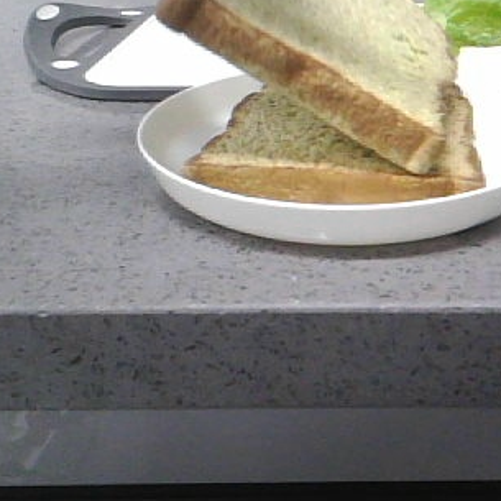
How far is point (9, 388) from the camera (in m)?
0.269
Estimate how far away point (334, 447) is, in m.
0.305
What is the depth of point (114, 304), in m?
0.260
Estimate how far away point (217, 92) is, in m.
0.412
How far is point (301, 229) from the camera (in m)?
0.282
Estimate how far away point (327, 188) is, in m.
0.305
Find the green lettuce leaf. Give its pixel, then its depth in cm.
(485, 13), 54.6 cm
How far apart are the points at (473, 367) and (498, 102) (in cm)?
17.3
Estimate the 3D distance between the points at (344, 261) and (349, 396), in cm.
4.7
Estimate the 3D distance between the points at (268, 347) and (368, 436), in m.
0.065
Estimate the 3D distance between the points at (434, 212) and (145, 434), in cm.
13.6
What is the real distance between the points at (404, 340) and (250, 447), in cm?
8.4
